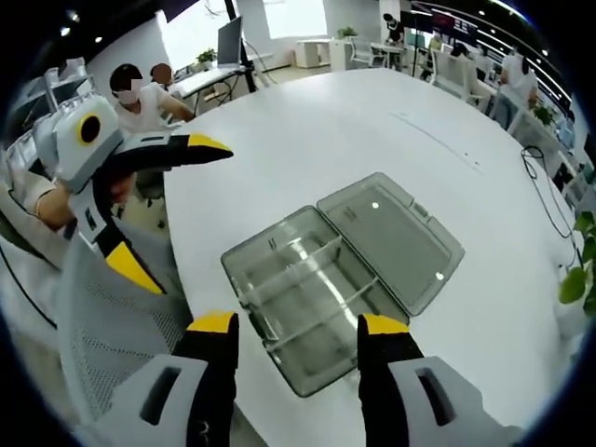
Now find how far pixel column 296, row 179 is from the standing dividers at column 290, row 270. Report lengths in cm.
17.5 centimetres

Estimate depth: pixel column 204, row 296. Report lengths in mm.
219 millimetres

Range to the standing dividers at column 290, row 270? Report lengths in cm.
17.7 centimetres

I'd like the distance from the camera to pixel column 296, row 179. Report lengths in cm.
30.8 centimetres

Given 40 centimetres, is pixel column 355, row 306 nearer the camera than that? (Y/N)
Y

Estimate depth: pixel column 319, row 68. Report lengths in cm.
331.1 centimetres

